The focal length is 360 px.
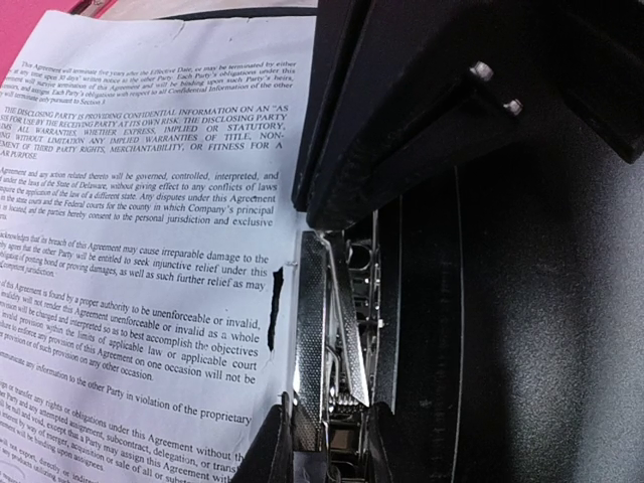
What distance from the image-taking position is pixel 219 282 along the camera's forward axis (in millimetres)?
110

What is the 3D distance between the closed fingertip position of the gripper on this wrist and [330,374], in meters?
0.014

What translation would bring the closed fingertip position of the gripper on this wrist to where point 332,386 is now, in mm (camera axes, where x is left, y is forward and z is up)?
(2, 1, 10)

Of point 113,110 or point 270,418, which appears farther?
point 113,110

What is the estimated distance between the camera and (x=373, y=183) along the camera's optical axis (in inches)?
3.60

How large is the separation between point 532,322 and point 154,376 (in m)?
0.127

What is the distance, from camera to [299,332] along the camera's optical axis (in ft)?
0.333

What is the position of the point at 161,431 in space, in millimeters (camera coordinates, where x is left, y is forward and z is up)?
(57, 93, -60)

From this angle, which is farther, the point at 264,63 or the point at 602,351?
the point at 264,63

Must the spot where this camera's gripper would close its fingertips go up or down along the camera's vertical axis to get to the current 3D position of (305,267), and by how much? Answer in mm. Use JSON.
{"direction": "up", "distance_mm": 44}

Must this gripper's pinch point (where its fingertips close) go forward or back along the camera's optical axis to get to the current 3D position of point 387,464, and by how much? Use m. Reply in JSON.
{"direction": "back", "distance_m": 0.032}

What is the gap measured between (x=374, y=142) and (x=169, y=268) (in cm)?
8.2

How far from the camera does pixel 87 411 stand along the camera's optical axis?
0.094m

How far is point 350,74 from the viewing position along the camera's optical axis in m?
0.068

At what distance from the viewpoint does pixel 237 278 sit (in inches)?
4.37

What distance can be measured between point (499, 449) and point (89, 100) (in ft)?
0.724

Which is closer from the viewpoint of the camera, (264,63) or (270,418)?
(270,418)

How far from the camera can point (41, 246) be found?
11.2 centimetres

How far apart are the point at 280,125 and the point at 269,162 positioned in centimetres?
1.7

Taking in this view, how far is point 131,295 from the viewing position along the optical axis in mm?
108

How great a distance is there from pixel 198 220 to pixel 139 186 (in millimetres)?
32

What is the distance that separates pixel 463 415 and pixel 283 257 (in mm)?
77

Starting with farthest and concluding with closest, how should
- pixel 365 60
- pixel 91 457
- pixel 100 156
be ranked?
pixel 100 156, pixel 91 457, pixel 365 60

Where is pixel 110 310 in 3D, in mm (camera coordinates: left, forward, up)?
(81, 106, -23)

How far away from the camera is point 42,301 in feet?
0.347

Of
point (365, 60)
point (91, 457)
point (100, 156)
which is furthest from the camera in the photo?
point (100, 156)

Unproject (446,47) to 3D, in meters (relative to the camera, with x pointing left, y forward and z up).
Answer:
(-0.019, 0.051, 0.034)
